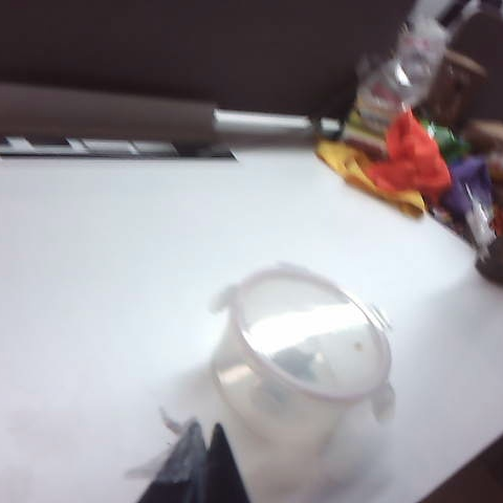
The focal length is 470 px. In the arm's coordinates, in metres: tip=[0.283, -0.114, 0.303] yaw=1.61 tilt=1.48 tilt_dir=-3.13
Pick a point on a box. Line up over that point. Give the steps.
Box: at (303, 362)
Spot straight below the gripper: below the image
Offset right in the image ≈ 0.122 m
Offset up in the image ≈ 0.236 m
Image right, in the arm's axes = (cos(yaw), sin(yaw)) = (cos(1.61), sin(1.61)) = (-0.039, 0.999)
Image up, in the arm's axes = (-sin(yaw), cos(yaw)) = (-0.999, -0.039)
Move = offset right × image right + offset up × image up = 0.122 × (-0.039, 0.999) + 0.236 × (-0.999, -0.039) = (-0.241, 0.113) m
New position = tip + move = (0.283, -0.114) + (-0.241, 0.113) = (0.042, -0.001) m
Length of the move = √((-0.241)² + 0.113²) = 0.266 m
Lined up before the move (within 0.02 m)? 0.266 ≥ 0.02, so no
